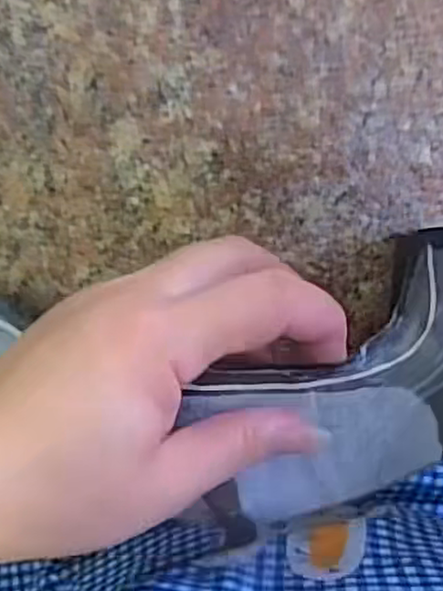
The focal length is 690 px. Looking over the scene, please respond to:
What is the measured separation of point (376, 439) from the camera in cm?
24.0

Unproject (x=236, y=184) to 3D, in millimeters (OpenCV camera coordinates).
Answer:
(6, -46, 300)

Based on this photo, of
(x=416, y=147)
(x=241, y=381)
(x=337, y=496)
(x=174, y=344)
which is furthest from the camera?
(x=416, y=147)

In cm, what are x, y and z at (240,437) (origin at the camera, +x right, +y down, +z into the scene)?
(0.6, 4.3, 20.5)

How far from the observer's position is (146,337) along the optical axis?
179mm

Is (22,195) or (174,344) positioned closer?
(174,344)

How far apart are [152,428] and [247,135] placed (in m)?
0.161

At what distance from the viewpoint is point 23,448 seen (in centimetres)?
17.0

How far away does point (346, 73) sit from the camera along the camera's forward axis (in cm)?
30.0

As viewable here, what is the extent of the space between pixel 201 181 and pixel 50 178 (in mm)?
64

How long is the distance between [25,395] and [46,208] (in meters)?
0.143

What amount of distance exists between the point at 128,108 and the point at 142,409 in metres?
0.166

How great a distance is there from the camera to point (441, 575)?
8.58 inches

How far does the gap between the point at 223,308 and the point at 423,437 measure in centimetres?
11.0

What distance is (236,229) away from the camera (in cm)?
29.9

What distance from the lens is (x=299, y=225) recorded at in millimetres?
299

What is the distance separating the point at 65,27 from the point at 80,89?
26 millimetres

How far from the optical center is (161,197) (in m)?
0.300

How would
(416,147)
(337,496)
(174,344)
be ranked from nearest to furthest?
(174,344)
(337,496)
(416,147)

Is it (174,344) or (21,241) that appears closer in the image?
(174,344)

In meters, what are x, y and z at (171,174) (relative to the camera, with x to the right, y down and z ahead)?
(-0.021, -0.050, 0.300)

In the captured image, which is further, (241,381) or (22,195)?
(22,195)

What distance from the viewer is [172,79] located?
30.0 centimetres
